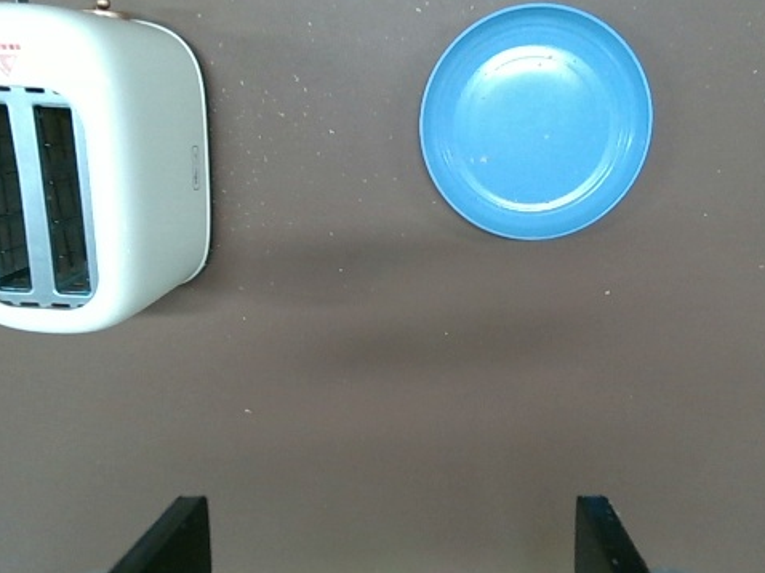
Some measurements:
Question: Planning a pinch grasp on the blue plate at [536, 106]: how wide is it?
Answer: It measures about 19.7 cm.

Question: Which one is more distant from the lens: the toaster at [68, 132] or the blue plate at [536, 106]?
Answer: The blue plate is more distant.

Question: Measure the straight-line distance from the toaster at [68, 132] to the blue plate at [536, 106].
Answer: About 37.0 cm.

